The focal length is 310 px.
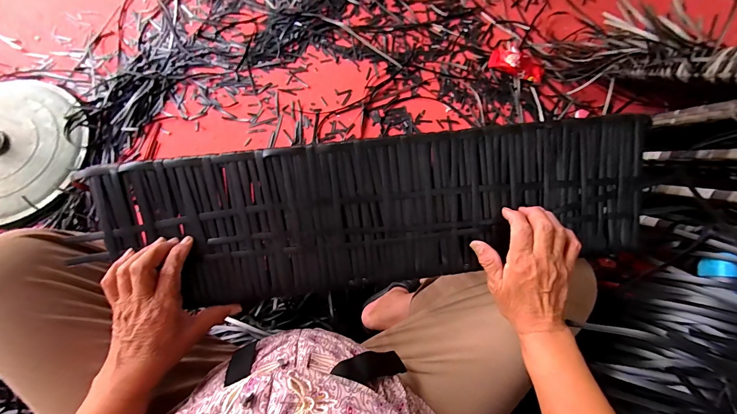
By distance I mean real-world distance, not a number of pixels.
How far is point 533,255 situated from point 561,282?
0.046 metres

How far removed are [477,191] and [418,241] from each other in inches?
3.94

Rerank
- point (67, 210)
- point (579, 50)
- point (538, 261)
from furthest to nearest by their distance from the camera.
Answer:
1. point (579, 50)
2. point (67, 210)
3. point (538, 261)

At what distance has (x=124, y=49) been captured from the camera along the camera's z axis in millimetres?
1036

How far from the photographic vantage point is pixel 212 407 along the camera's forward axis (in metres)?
0.267

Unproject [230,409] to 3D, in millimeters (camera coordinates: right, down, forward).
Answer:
(-116, 170, 261)

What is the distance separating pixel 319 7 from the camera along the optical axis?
1.099 metres

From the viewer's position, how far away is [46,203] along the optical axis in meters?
0.861

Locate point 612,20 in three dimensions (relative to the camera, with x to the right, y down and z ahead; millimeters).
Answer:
(695, -531, 890)

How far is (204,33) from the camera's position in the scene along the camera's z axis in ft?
3.465

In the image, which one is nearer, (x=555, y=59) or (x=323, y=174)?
(x=323, y=174)

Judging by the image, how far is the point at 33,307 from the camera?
0.374 meters

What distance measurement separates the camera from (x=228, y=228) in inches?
14.87

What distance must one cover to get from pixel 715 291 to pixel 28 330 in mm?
855

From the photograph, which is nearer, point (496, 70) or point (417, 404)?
point (417, 404)

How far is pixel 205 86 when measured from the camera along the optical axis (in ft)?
3.292

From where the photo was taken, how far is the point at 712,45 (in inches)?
27.02

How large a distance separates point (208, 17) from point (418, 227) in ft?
3.749

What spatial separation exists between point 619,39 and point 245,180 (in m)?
1.121

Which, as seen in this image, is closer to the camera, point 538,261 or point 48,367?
point 538,261

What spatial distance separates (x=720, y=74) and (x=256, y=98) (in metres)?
1.151

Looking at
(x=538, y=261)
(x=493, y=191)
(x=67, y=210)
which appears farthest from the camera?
(x=67, y=210)

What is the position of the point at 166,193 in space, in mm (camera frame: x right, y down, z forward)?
(-236, -15, 365)
